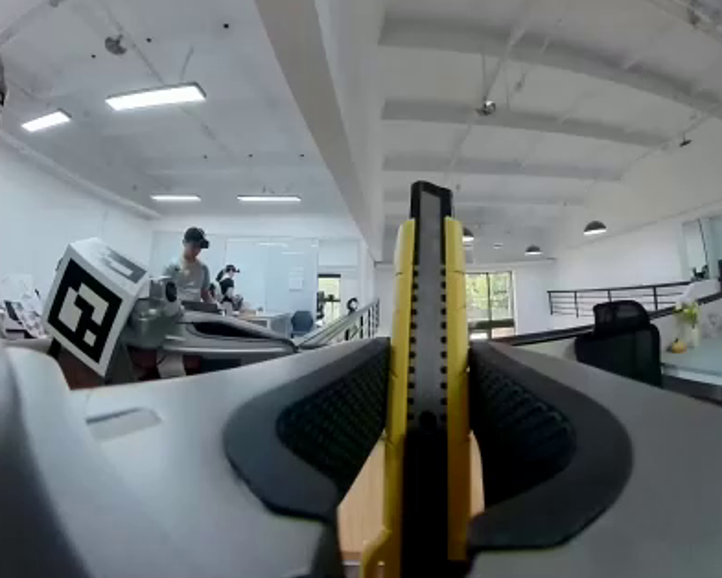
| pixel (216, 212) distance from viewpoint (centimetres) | 606 |
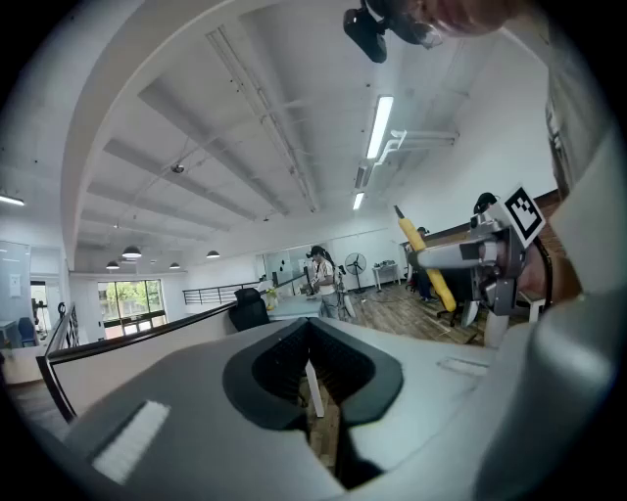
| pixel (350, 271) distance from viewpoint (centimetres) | 543 |
